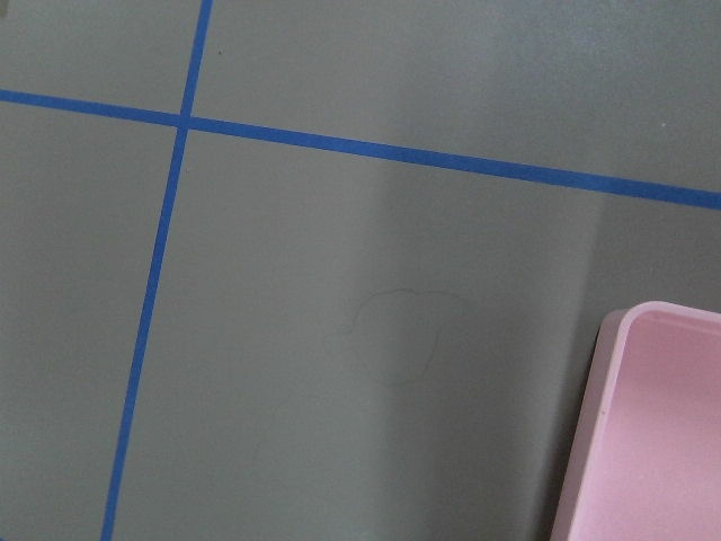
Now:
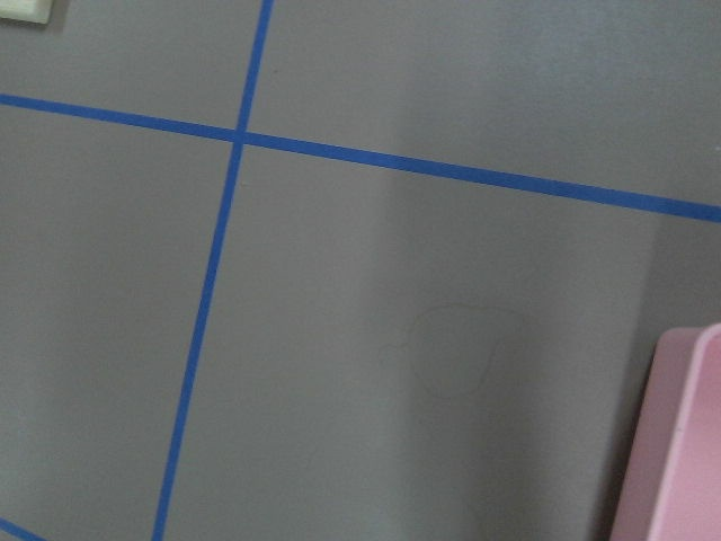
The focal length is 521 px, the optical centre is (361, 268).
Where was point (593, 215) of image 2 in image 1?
[536, 196]
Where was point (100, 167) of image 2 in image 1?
[45, 155]
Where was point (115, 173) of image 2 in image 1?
[60, 160]
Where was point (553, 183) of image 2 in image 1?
[496, 163]
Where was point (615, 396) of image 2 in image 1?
[559, 379]
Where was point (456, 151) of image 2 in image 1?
[400, 133]
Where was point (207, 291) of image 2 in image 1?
[153, 280]
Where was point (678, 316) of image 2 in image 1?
[621, 297]
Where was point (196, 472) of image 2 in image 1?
[145, 465]
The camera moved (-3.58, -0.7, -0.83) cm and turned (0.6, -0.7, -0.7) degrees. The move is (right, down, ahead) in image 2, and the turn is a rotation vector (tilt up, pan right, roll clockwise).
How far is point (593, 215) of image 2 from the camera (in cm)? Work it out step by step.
Match in image 1: (536, 196)
Lens distortion: small
Corrected for the turn = (536, 196) rotated by (-0.6, 0.7, 0.7) degrees = (544, 203)
Parallax in x = 544 - 593 = -49 px
Pixels from centre = 544 - 361 = 183 px
Depth = (focal length * move right - pixels from centre * move ahead) / parallax = (521 * (-3.58) - 183 * (-0.83)) / (-49) = (-1865.18 - (-151.89)) / (-49) = -1713.29 / (-49) = 35.0 cm
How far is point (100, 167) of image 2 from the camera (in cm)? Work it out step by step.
Match in image 1: (45, 155)
Lens distortion: small
Corrected for the turn = (45, 155) rotated by (-0.6, 0.7, 0.7) degrees = (56, 158)
Parallax in x = 56 - 100 = -44 px
Pixels from centre = 56 - 361 = -305 px
Depth = (focal length * move right - pixels from centre * move ahead) / parallax = (521 * (-3.58) - (-305) * (-0.83)) / (-44) = (-1865.18 - 253.15) / (-44) = -2118.33 / (-44) = 48.1 cm
